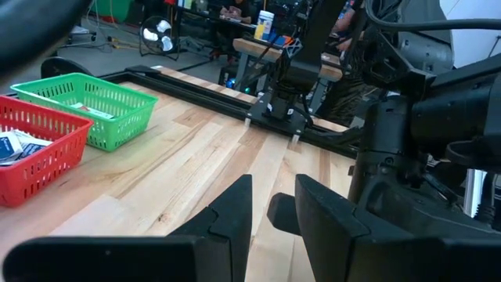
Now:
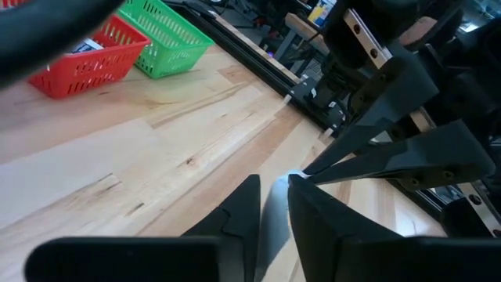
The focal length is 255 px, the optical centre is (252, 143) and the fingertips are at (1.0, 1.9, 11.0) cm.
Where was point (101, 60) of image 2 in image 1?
[53, 153]
